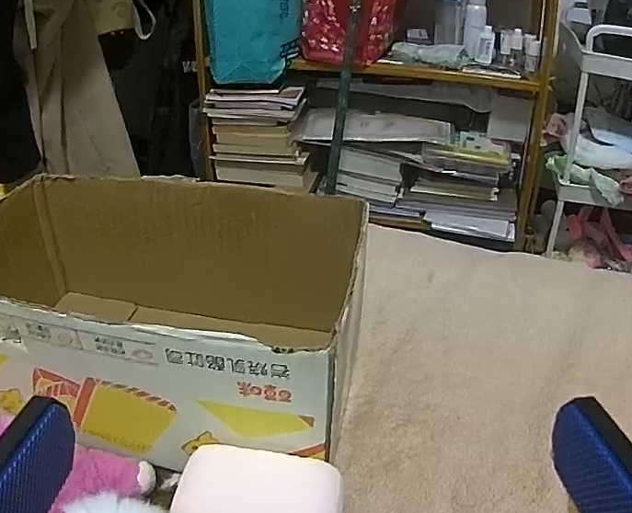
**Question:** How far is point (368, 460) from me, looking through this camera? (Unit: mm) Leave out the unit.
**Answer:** 320

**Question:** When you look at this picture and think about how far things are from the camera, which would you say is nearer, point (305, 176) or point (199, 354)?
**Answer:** point (199, 354)

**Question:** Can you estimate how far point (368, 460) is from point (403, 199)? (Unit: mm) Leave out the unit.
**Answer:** 902

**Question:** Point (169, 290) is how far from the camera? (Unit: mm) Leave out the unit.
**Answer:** 413

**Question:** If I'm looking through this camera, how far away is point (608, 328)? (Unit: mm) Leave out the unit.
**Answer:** 416

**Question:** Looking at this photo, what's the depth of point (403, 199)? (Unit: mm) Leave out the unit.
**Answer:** 1176

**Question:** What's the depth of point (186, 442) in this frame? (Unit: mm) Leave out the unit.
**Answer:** 285

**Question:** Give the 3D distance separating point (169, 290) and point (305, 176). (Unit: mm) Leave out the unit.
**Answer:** 796

